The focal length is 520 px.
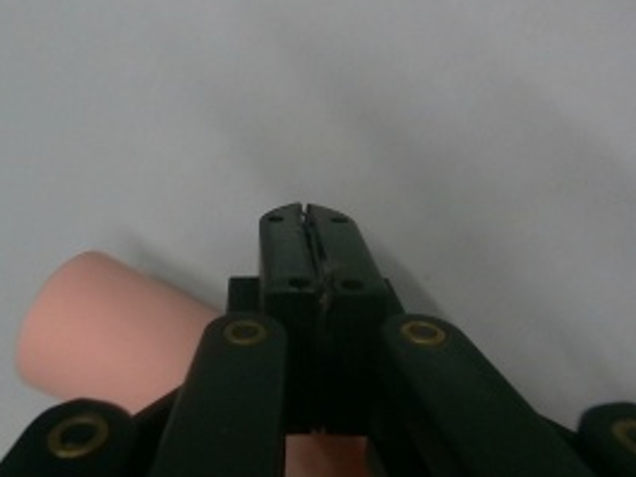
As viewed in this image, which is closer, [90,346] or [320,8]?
[90,346]

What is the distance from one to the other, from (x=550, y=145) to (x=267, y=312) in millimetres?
91

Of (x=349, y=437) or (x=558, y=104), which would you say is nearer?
(x=349, y=437)

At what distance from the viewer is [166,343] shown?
9.2cm

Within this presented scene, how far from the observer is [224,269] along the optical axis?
4.95 inches

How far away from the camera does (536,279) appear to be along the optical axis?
0.410 feet

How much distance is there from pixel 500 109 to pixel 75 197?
11.2 cm

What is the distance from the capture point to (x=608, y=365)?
120mm

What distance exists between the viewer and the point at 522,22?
5.69 inches

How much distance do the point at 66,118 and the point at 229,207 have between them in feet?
0.182

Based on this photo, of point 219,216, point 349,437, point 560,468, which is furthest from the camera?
point 219,216

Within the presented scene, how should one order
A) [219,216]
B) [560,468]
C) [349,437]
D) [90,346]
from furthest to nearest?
[219,216] → [90,346] → [349,437] → [560,468]

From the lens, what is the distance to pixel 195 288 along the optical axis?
4.90 inches

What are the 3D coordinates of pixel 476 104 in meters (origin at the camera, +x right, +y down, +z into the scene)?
(0.040, -0.034, 0.138)

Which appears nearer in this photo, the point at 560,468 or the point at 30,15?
the point at 560,468

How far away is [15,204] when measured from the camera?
13.1cm

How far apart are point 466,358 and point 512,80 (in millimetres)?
94

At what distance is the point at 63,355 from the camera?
108 millimetres

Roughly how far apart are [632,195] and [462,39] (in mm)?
57

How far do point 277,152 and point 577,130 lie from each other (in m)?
0.074

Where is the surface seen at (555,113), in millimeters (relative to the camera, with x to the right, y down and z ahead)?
(58, -31, 137)

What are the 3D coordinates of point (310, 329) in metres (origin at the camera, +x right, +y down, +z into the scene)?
(-0.001, 0.014, 0.080)

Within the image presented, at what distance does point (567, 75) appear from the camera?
0.140 meters
